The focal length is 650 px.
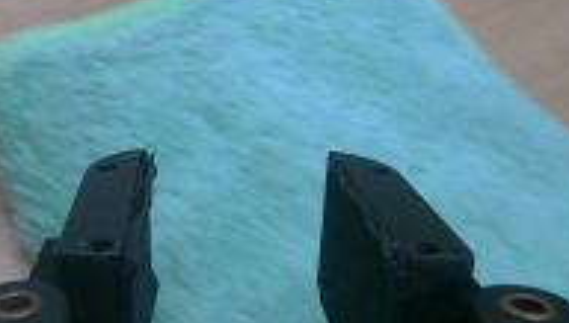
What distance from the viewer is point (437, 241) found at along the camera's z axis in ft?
0.264

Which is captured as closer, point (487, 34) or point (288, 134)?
point (288, 134)

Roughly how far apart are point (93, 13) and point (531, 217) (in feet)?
0.396

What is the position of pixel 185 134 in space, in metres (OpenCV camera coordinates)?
(-0.023, -0.006, 0.147)

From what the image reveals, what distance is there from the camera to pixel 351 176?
9.7cm

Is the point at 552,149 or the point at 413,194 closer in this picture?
the point at 413,194

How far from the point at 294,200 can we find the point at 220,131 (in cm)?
2.4

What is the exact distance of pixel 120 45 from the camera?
15.3 centimetres

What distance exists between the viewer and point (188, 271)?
0.430ft

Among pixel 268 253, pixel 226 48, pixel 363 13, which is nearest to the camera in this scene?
pixel 268 253

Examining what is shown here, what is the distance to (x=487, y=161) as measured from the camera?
173 mm

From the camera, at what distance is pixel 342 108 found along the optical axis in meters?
0.166

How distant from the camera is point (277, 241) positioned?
14.1 centimetres

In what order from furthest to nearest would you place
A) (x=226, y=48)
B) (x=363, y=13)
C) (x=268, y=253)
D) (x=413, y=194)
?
(x=363, y=13) → (x=226, y=48) → (x=268, y=253) → (x=413, y=194)

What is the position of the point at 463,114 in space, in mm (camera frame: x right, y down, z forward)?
(46, -12, 179)

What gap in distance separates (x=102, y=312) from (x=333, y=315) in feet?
0.129

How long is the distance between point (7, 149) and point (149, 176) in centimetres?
5.0

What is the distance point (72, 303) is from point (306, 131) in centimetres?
9.3

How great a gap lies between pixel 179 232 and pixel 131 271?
0.057m

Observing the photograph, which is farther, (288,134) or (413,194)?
(288,134)

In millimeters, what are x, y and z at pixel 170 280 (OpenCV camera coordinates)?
(-23, 24, 127)

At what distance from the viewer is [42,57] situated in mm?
144

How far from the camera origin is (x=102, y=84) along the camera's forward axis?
0.477 ft
